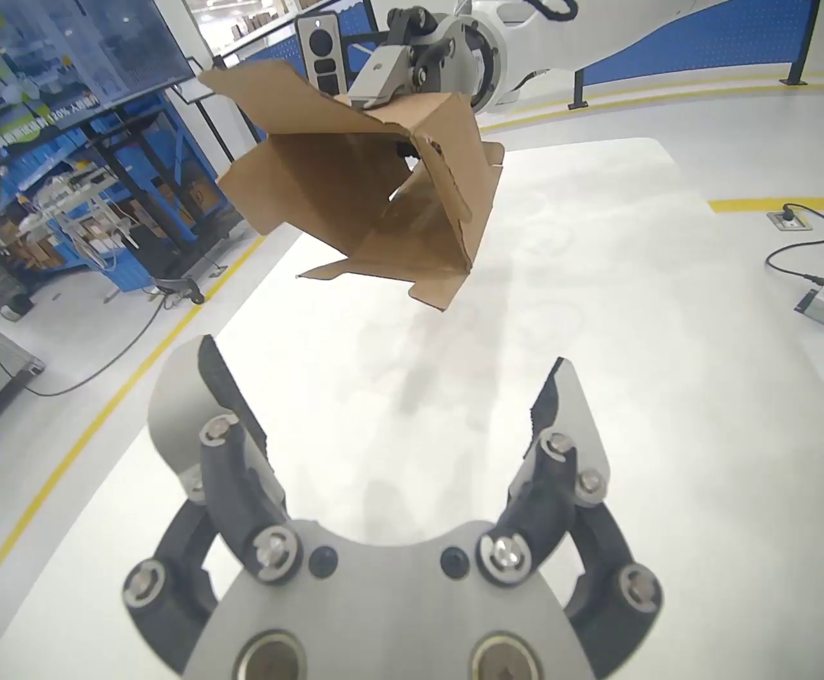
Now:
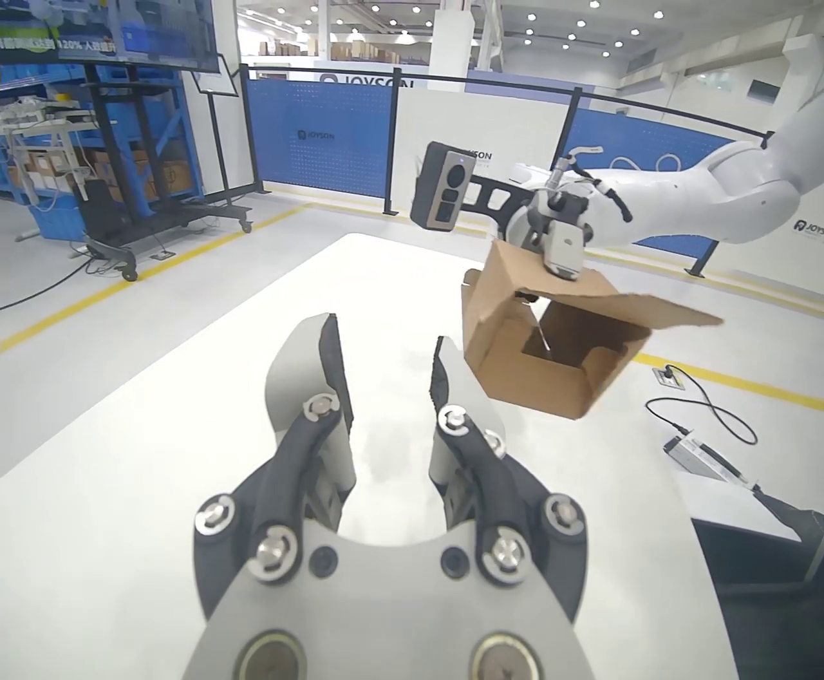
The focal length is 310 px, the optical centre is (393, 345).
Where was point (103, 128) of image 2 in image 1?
[122, 178]
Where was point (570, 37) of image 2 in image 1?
out of view
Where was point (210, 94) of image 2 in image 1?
[197, 101]
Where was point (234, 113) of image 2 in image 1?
[227, 109]
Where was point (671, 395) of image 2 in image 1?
[796, 241]
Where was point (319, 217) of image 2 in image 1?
hidden
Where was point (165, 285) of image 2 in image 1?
[227, 297]
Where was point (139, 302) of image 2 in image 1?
[212, 319]
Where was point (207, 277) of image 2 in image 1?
[259, 277]
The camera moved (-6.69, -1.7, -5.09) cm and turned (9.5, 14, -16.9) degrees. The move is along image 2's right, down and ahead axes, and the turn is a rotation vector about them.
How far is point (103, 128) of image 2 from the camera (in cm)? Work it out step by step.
Match in image 1: (122, 178)
Lens distortion: too large to triangulate
Estimated depth ≈ 153.8 cm
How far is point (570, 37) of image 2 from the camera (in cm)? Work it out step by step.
Match in image 1: out of view, so can't triangulate
Estimated depth ≈ 444.6 cm
